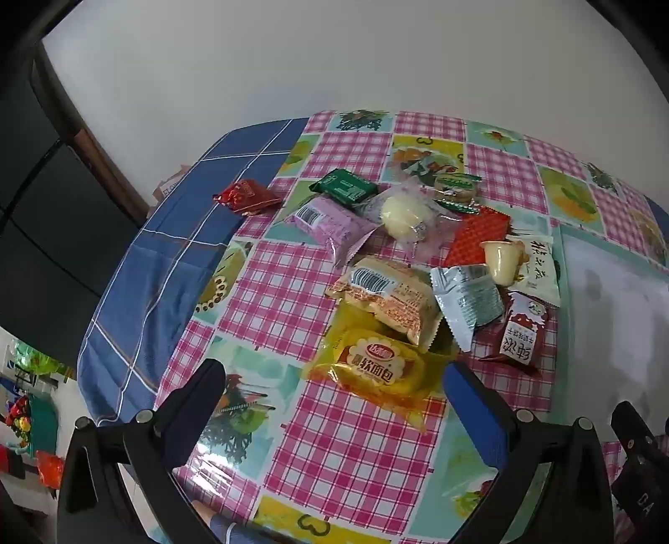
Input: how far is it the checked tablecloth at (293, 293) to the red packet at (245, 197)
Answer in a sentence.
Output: In the real scene, the checked tablecloth at (293, 293) and the red packet at (245, 197) are separated by 15.7 centimetres, point to point.
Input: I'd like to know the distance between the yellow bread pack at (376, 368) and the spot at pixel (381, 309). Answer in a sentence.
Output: distance from the yellow bread pack at (376, 368) to the spot at pixel (381, 309) is roughly 5.1 centimetres
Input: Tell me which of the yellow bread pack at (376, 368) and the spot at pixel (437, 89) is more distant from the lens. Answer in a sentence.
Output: As for the yellow bread pack at (376, 368) and the spot at pixel (437, 89), the farther away is the spot at pixel (437, 89).
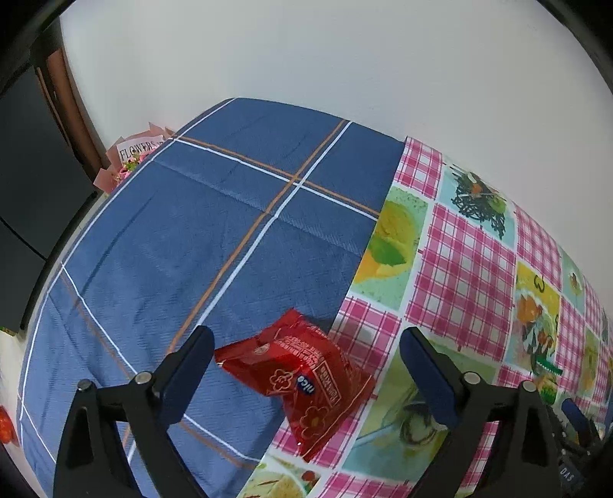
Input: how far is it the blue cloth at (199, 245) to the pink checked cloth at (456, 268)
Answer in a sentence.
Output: In the real scene, the blue cloth at (199, 245) and the pink checked cloth at (456, 268) are separated by 23.0 centimetres, point to point.
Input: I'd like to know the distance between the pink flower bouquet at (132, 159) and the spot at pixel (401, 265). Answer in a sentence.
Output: distance from the pink flower bouquet at (132, 159) to the spot at pixel (401, 265) is roughly 65.3 centimetres
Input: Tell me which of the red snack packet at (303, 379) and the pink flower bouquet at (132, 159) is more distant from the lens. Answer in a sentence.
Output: As for the red snack packet at (303, 379) and the pink flower bouquet at (132, 159), the farther away is the pink flower bouquet.
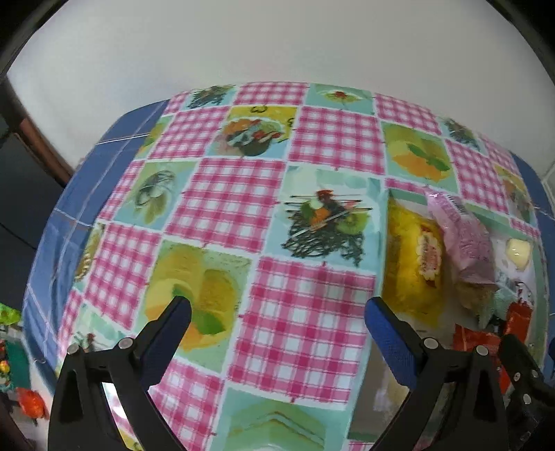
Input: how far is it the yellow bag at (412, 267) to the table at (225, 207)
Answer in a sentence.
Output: In the real scene, the yellow bag at (412, 267) and the table at (225, 207) are separated by 20.0 centimetres, point to point.
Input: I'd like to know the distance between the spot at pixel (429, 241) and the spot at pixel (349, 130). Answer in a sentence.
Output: distance from the spot at pixel (429, 241) to the spot at pixel (349, 130) is roughly 19.7 centimetres
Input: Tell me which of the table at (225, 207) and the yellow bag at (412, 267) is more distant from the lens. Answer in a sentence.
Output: As for the table at (225, 207) and the yellow bag at (412, 267), the farther away is the table.
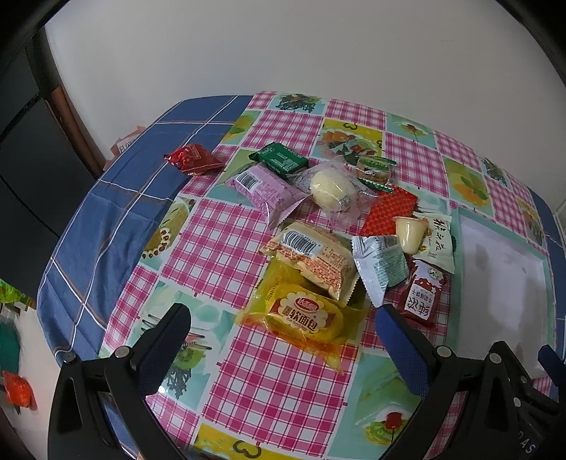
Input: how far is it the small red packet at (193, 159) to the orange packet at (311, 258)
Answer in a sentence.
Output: In the real scene, the small red packet at (193, 159) and the orange packet at (311, 258) are separated by 23.6 centimetres, point to point.
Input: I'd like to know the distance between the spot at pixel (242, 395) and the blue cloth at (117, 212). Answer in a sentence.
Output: distance from the spot at pixel (242, 395) to the blue cloth at (117, 212) is roughly 35.2 centimetres
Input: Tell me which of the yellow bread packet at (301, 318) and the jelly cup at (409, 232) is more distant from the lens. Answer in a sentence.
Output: As for the yellow bread packet at (301, 318) and the jelly cup at (409, 232), the farther away is the jelly cup.
